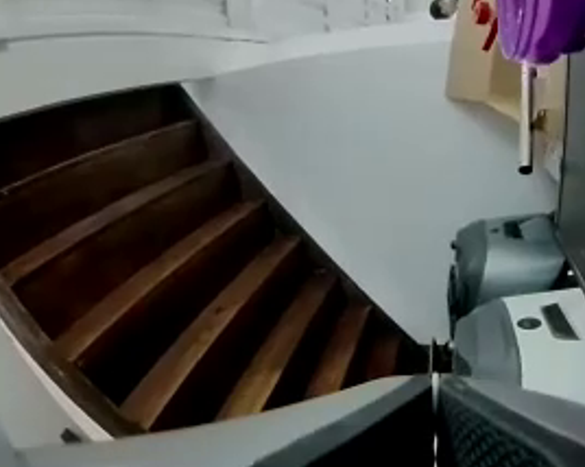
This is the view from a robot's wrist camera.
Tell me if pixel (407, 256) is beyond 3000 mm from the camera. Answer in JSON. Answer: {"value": false}
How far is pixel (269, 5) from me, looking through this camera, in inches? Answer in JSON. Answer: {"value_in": 103.5}
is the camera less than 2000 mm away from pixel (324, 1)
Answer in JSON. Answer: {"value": false}
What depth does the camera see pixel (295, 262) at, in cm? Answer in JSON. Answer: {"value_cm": 180.0}
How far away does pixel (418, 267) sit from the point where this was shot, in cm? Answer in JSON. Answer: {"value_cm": 169.7}
